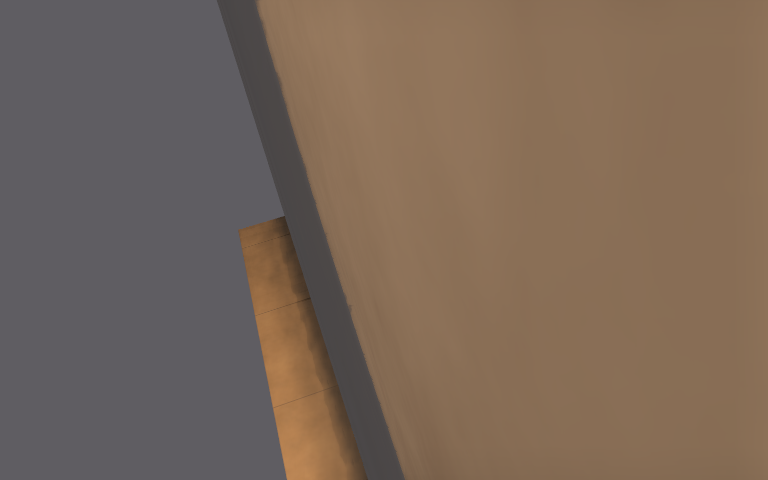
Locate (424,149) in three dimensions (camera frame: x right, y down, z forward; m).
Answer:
(0.027, -0.060, 0.384)

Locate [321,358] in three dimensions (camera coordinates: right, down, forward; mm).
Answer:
(-294, 557, 2711)

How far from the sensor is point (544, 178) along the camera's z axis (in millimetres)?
228

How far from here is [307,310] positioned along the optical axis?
2.969 meters

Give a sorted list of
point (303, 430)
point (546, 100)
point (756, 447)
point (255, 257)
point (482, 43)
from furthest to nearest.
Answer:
point (255, 257) → point (303, 430) → point (482, 43) → point (546, 100) → point (756, 447)

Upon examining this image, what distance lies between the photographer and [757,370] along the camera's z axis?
14.6 centimetres

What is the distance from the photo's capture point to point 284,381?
2.638 metres

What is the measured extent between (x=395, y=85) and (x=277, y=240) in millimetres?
3124

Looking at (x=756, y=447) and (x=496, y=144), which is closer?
(x=756, y=447)

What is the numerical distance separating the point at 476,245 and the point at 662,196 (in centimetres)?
18.0

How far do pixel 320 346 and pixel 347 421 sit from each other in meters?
0.450

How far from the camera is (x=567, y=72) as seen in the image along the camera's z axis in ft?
0.618

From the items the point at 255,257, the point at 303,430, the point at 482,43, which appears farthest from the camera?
the point at 255,257

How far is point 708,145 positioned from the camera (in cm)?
13.9

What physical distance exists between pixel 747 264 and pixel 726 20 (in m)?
0.057

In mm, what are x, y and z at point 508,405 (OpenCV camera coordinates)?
(81, 108, 377)

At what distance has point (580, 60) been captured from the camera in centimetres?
17.9

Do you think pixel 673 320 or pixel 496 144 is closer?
pixel 673 320

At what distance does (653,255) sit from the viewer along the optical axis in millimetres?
174

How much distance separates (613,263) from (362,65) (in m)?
0.349

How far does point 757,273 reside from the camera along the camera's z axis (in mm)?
136

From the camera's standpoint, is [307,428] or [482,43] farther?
[307,428]

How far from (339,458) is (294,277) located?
1147mm
